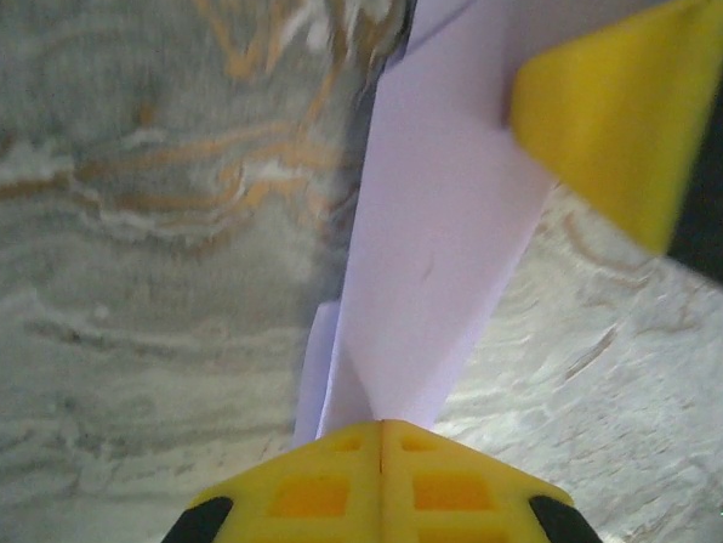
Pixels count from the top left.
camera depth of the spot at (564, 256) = 12.1 centimetres
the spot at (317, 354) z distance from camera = 9.1 centimetres
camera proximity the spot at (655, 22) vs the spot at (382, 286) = the spot at (655, 22)
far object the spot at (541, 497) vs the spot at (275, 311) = the spot at (275, 311)
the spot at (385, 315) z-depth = 9.5 centimetres
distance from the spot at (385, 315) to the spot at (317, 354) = 1.5 centimetres
